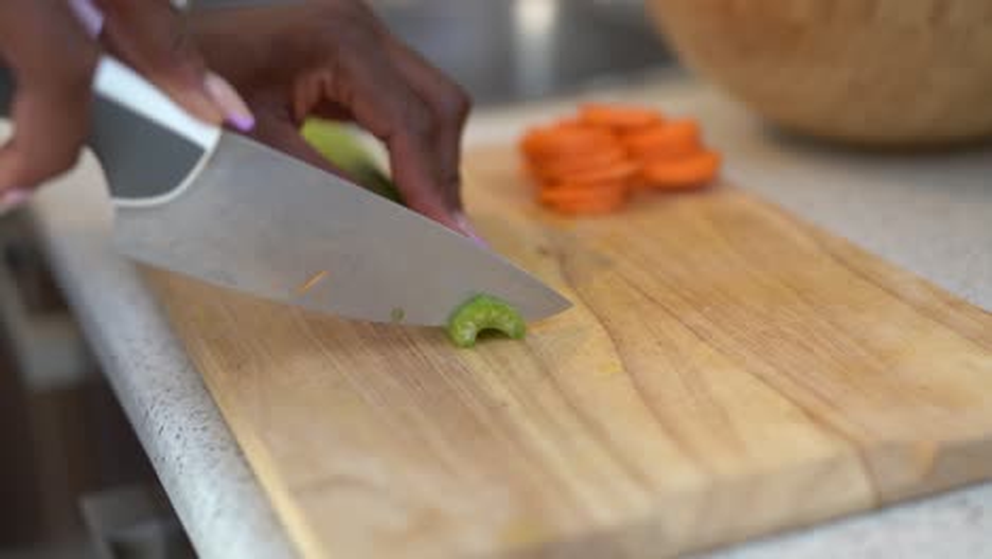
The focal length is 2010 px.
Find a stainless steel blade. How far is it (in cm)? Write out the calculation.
Location: (319, 244)
Opposite edges: (119, 210), (569, 303)
Apparent size = sqrt((569 - 119)^2 + (303 - 210)^2) = 460 px
Actual size: about 14.6 cm
Depth = focal length * actual size / apparent size = 2010 * 14.6 / 460 = 63.8 cm
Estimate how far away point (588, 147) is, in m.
0.81
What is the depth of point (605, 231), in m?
0.78
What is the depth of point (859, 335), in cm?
67.9
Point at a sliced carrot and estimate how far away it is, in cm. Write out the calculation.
Location: (596, 174)
Opposite edges: (543, 178), (639, 168)
Apparent size = sqrt((639 - 543)^2 + (178 - 168)^2) = 97 px
Actual size: about 3.8 cm
Depth = focal length * actual size / apparent size = 2010 * 3.8 / 97 = 78.7 cm
